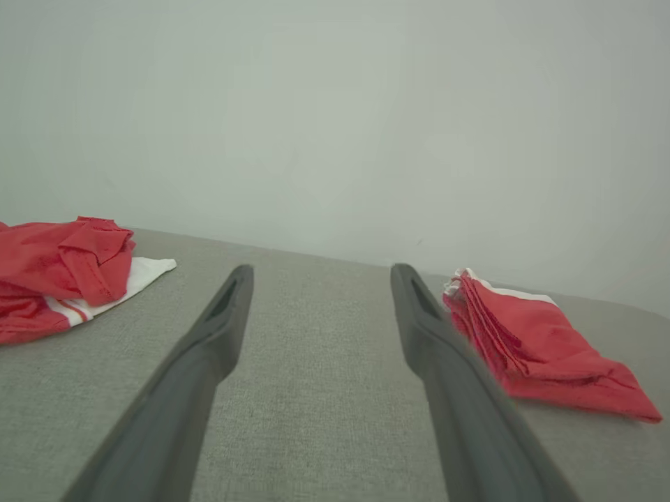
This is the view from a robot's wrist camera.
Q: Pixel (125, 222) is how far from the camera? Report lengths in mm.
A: 599mm
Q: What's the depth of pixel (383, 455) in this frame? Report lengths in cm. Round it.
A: 22cm
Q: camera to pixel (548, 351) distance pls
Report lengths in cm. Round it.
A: 31cm
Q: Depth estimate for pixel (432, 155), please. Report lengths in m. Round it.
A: 0.62m
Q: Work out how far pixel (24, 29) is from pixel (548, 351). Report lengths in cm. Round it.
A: 81cm
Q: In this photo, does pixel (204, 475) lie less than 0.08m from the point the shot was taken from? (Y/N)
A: N
